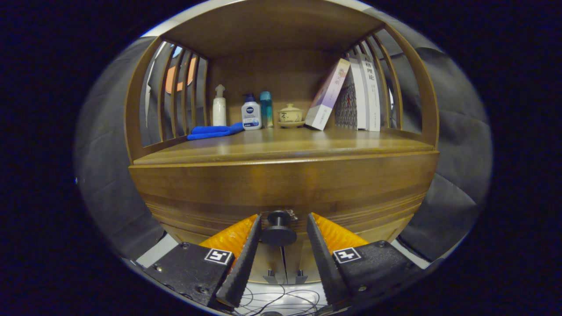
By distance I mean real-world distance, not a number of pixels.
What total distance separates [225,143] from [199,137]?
171mm

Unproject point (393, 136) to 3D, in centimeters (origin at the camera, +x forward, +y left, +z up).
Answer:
(22.1, -22.3, 5.5)

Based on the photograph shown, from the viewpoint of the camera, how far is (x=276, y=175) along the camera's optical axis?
0.449 ft

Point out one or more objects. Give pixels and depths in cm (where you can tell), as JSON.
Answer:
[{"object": "white pump bottle", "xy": [219, 106], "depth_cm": 40.3}, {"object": "white-and-blue bottle", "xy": [250, 113], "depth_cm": 41.6}, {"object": "countertop", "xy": [307, 142]}, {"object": "blue cloth", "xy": [212, 131], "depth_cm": 33.0}, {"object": "lidded ceramic cup", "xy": [290, 116], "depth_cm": 38.1}, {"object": "dark round knob", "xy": [279, 235], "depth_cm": 11.8}]

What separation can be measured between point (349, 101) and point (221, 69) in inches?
18.58

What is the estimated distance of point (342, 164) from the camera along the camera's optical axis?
13.4 centimetres

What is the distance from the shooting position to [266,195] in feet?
0.47

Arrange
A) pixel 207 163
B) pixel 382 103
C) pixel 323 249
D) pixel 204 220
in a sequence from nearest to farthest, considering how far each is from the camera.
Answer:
1. pixel 323 249
2. pixel 207 163
3. pixel 204 220
4. pixel 382 103

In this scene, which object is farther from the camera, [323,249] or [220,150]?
[220,150]

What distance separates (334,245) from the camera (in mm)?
80

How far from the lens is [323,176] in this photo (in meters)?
0.14

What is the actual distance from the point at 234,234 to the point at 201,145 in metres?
0.19

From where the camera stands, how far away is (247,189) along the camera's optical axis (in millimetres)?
142

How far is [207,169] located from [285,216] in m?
0.10

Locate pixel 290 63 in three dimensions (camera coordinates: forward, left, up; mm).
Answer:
(388, -18, 393)

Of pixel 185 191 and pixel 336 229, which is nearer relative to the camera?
pixel 336 229

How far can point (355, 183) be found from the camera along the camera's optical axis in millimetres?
141

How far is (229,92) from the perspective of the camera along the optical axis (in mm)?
427
